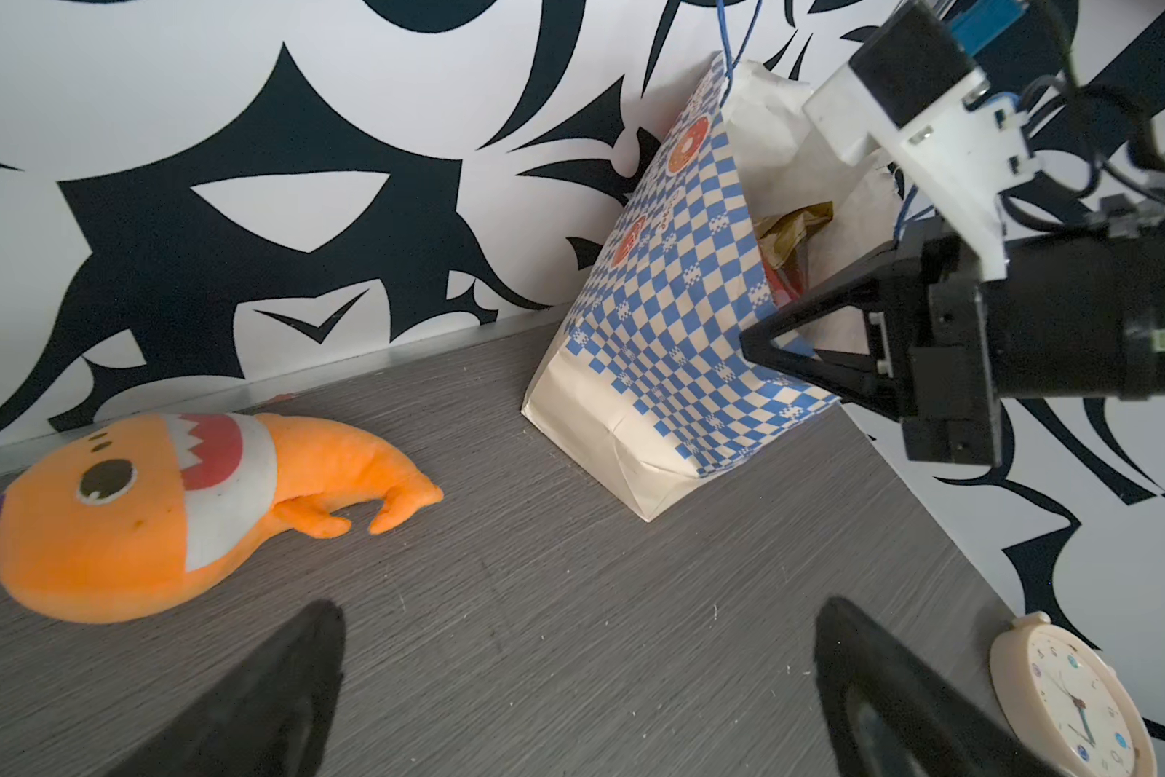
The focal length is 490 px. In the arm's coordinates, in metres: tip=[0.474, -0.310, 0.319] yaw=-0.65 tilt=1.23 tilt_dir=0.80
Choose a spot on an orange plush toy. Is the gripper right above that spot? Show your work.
Orange plush toy: at (131, 520)
Spot straight below the gripper: (421, 766)
Error right in the picture ~ -0.170 m
Error up in the picture ~ 0.080 m
Picture right, in the arm's axes = (cos(yaw), sin(yaw)) = (cos(-0.65), sin(-0.65)) = (0.796, -0.605)
Picture up, in the arm's axes = (-sin(yaw), cos(yaw)) = (0.605, 0.796)
Move = error right * picture right + error up * picture up = -0.170 * (0.796, -0.605) + 0.080 * (0.605, 0.796) = (-0.087, 0.167) m
Goal = tip + move = (0.474, -0.310) + (-0.087, 0.167) = (0.387, -0.143) m
Distance to move = sqrt((-0.087)**2 + 0.167**2) = 0.188 m
Lined up (within 0.02 m)? 0.188 >= 0.02, so no
